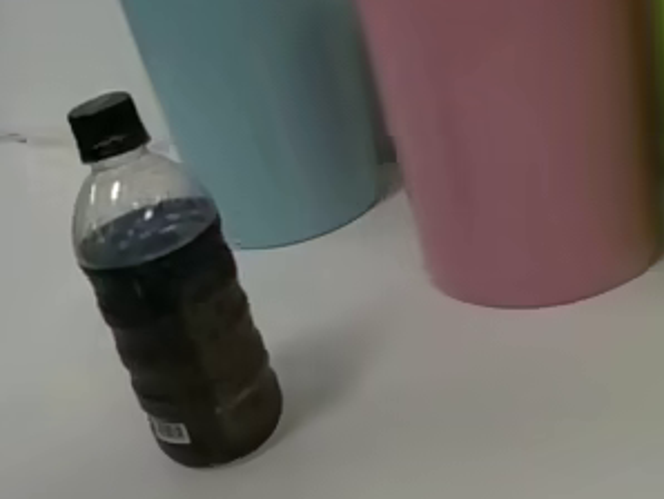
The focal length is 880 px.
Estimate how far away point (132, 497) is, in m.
0.433
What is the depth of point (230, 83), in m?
0.587
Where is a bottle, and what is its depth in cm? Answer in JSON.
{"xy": [174, 292], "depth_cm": 39.2}
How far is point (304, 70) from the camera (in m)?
0.598
